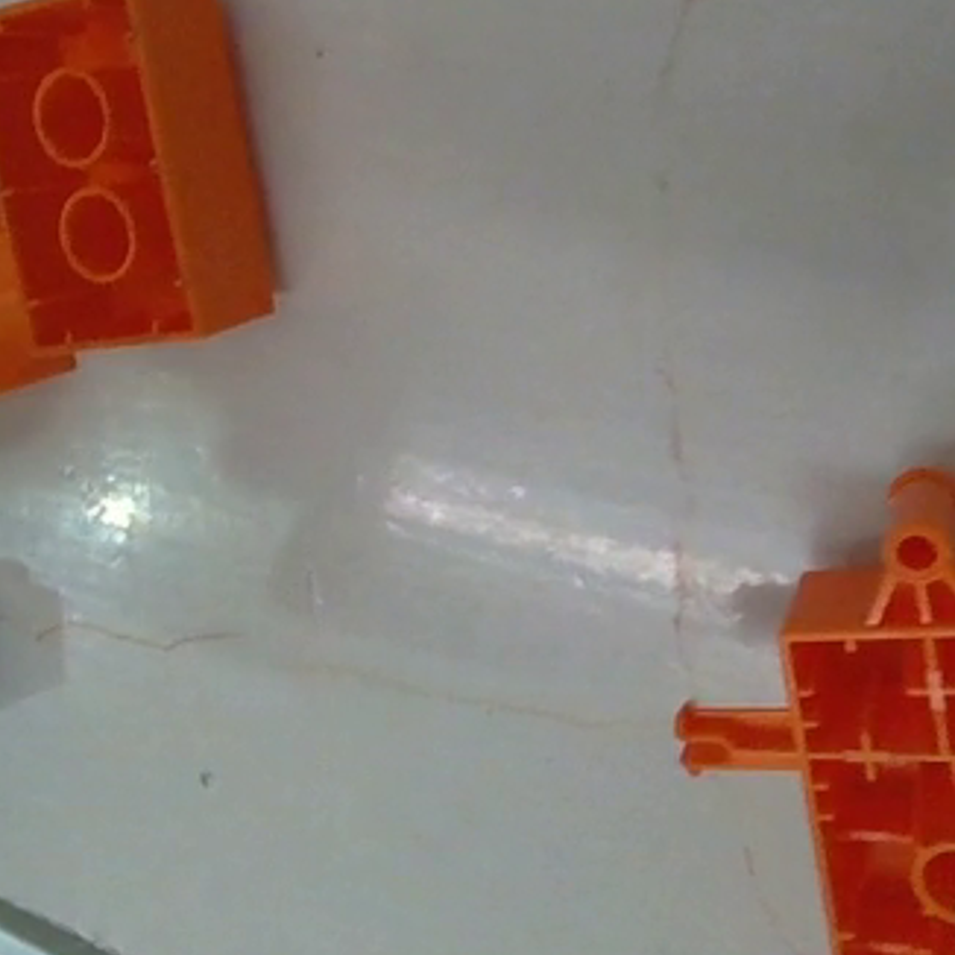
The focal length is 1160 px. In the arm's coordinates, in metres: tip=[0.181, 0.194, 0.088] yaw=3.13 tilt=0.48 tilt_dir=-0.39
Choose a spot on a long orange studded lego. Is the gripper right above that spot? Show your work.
Long orange studded lego: at (944, 836)
Going straight down, the gripper lands at: (638, 551)
Gap right in the image ~ 0.042 m
Gap up in the image ~ -0.020 m
Image right, in the arm's axes = (cos(yaw), sin(yaw)) = (cos(3.13), sin(3.13)) = (-1.000, 0.012)
Image up, in the arm's axes = (-sin(yaw), cos(yaw)) = (-0.012, -1.000)
Move = gap right * image right + gap up * image up = 0.042 * (-1.000, 0.012) + (-0.020) * (-0.012, -1.000) = (-0.042, 0.021) m
Goal = tip + move = (0.181, 0.194) + (-0.042, 0.021) = (0.139, 0.215) m
Length of the move = sqrt((-0.042)**2 + 0.021**2) = 0.047 m
Lined up (within 0.02 m)? 0.047 >= 0.02, so no
